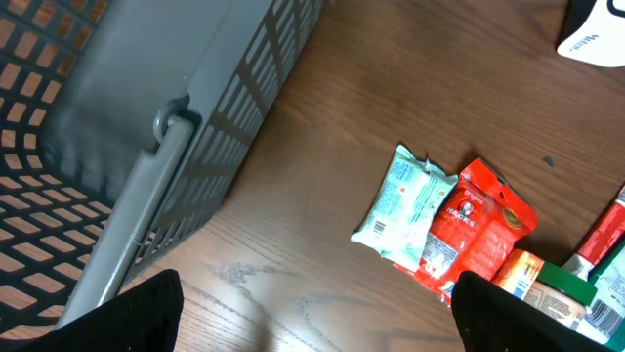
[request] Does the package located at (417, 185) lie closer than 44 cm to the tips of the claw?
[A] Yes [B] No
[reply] A
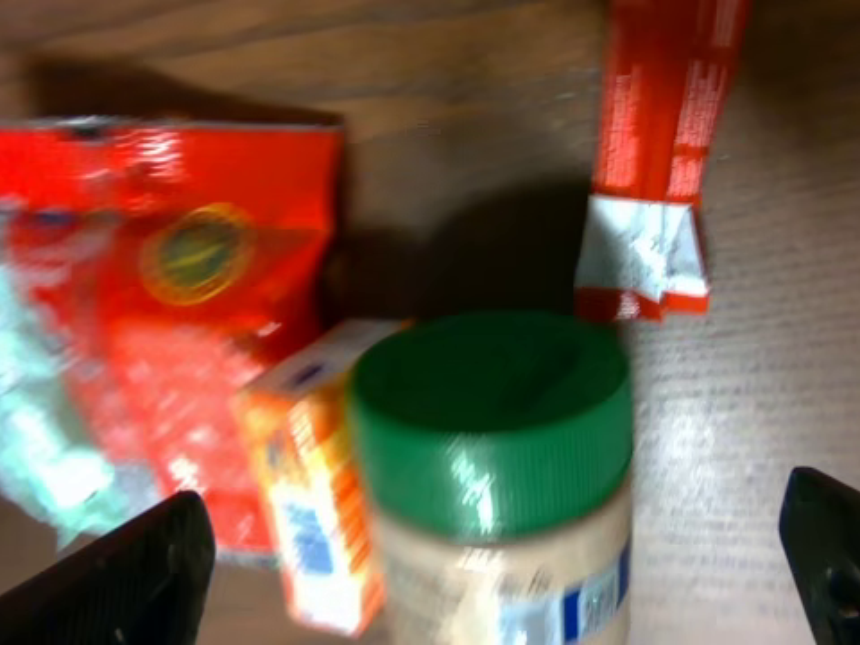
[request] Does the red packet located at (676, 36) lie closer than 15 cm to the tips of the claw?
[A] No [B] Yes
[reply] B
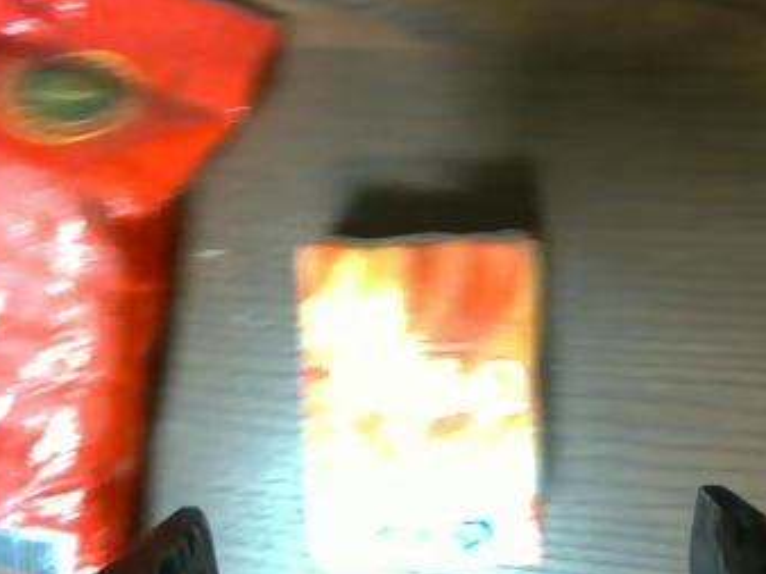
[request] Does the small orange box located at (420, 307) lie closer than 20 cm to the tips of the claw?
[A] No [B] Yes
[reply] B
